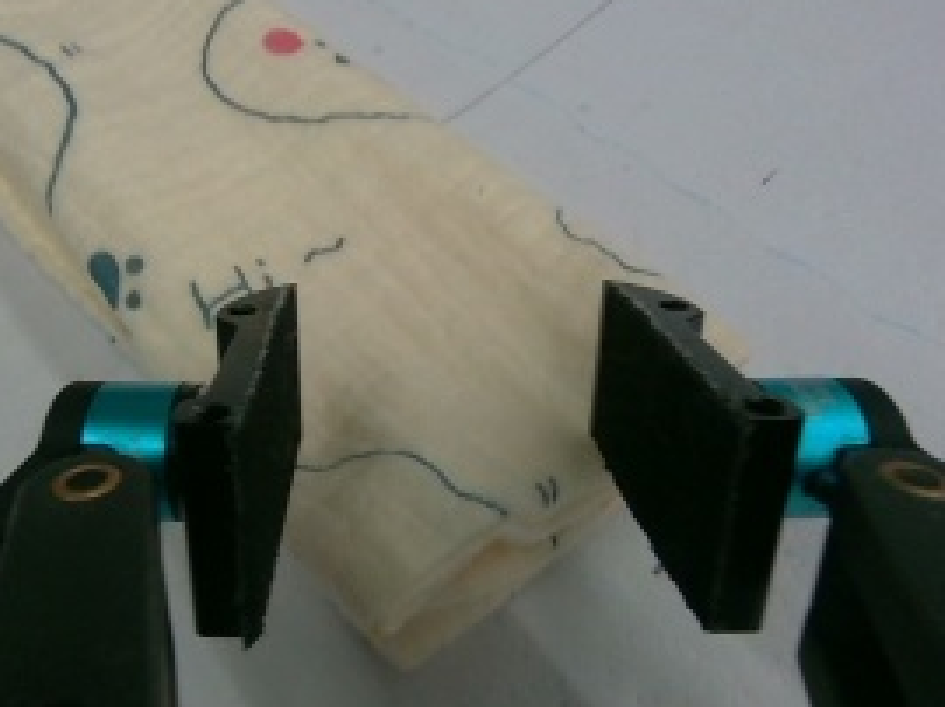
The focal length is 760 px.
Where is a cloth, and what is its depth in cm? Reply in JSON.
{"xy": [204, 166], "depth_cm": 13.3}
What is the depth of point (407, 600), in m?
0.090
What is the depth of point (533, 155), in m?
0.153
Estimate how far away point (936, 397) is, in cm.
11.8
